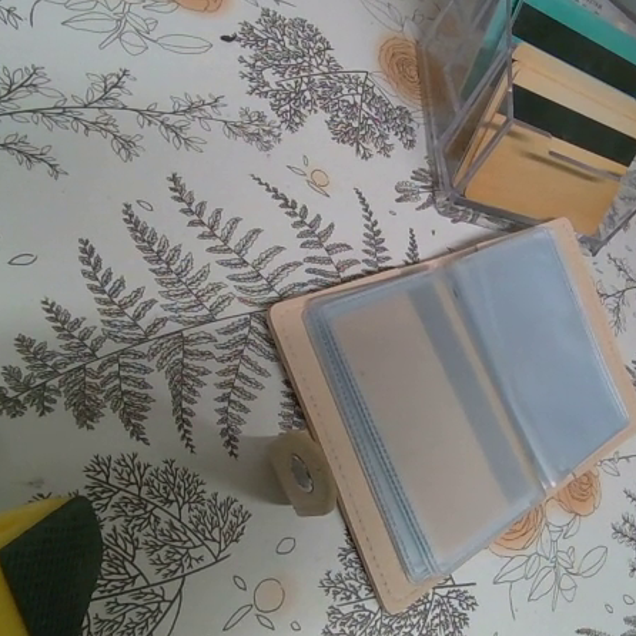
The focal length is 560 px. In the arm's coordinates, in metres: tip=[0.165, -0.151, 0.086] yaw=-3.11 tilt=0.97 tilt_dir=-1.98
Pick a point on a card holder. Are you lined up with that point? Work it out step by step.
Card holder: at (461, 402)
Where the gripper would land if it went straight down: (223, 532)
Offset right in the picture ≈ 0.082 m
Offset up in the picture ≈ 0.043 m
Picture right, in the arm's axes = (cos(yaw), sin(yaw)) = (cos(-3.11), sin(-3.11)) = (-1.000, -0.032)
Picture up, in the arm's axes = (-sin(yaw), cos(yaw)) = (0.032, -1.000)
Move = offset right × picture right + offset up × picture up = 0.082 × (-1.000, -0.032) + 0.043 × (0.032, -1.000) = (-0.081, -0.046) m
New position = tip + move = (0.165, -0.151) + (-0.081, -0.046) = (0.084, -0.197) m
Distance to move = √((-0.081)² + (-0.046)²) = 0.093 m
Lined up (within 0.02 m)? 0.093 ≥ 0.02, so no
